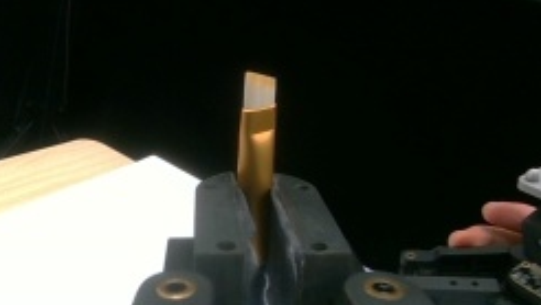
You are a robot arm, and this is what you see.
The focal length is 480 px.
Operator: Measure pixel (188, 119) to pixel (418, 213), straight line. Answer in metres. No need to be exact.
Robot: It comes to 0.65 m.
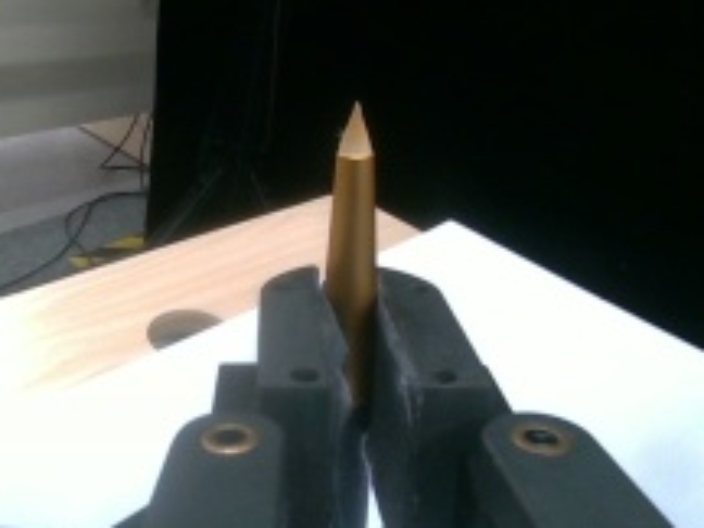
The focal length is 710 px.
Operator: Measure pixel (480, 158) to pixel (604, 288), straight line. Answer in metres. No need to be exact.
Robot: It comes to 0.30 m.
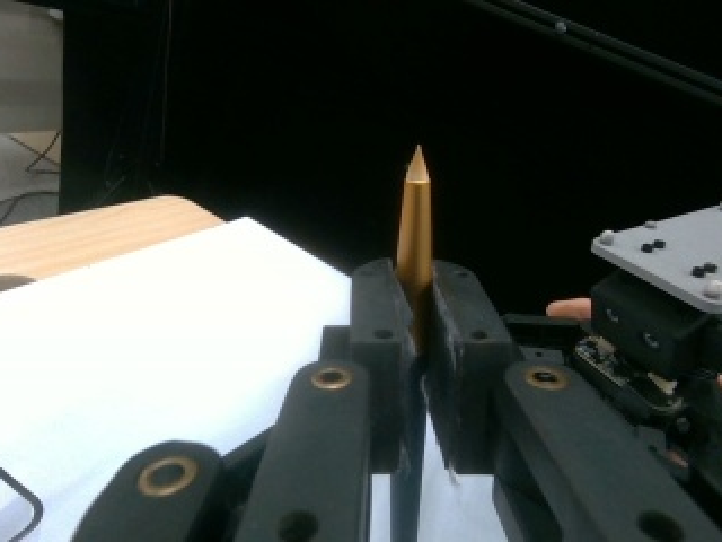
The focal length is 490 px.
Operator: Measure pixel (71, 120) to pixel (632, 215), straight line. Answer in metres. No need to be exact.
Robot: It comes to 1.31 m.
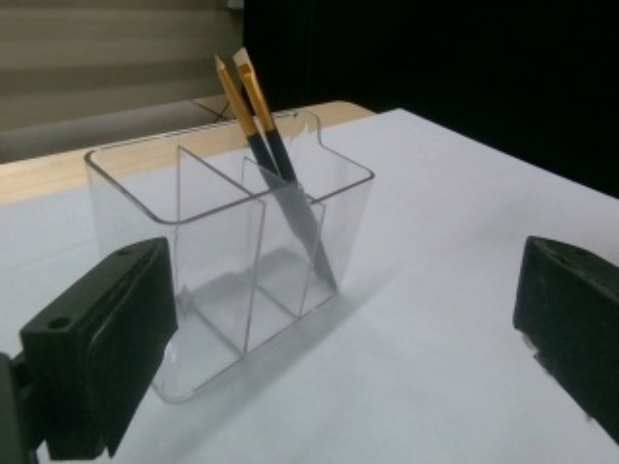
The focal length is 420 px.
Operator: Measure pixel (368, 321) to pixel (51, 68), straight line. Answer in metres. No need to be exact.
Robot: It comes to 1.41 m.
